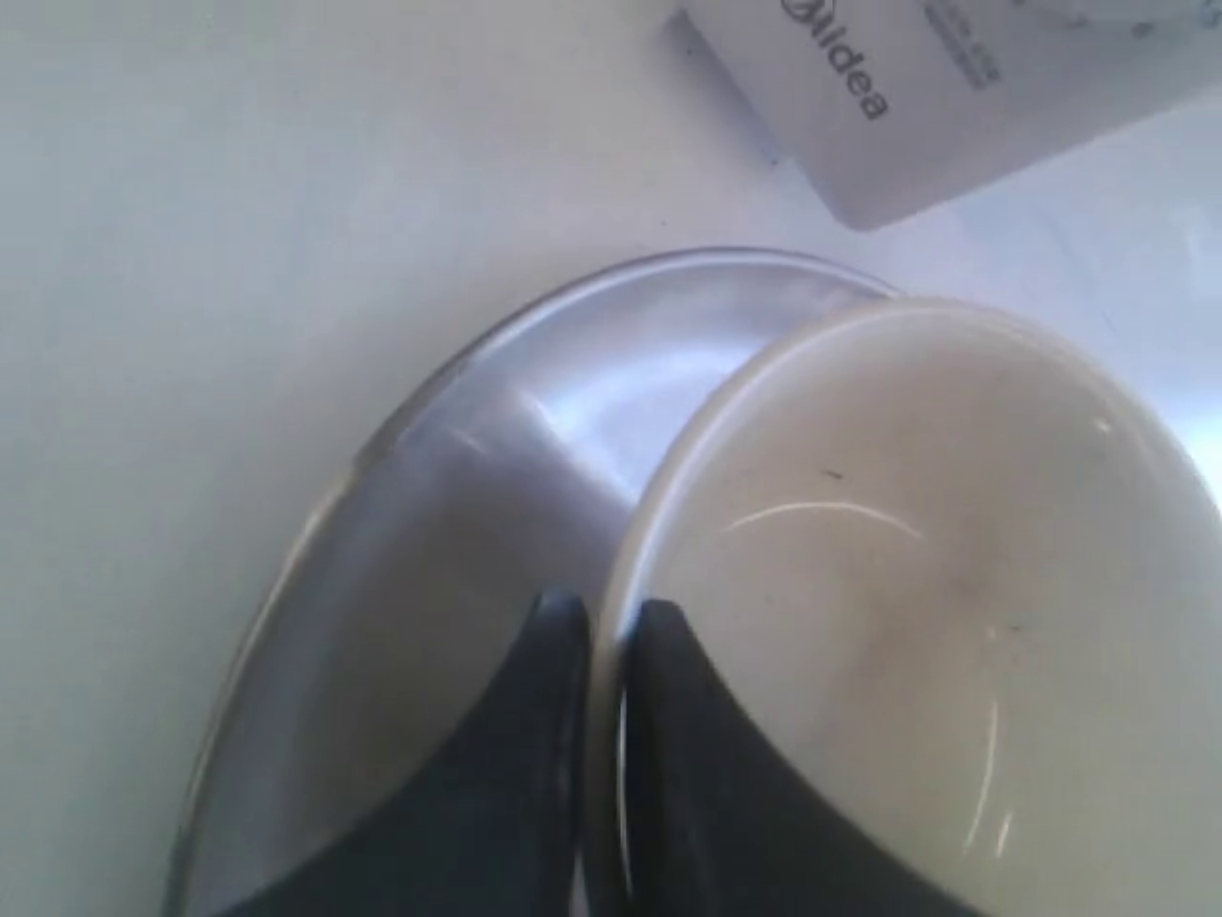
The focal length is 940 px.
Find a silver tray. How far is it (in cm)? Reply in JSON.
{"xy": [461, 575], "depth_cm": 18.0}
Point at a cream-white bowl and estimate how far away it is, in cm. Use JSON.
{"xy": [917, 612], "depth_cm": 17.9}
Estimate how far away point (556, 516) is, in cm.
19.4
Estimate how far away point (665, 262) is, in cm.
21.0
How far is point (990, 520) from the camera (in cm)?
17.4
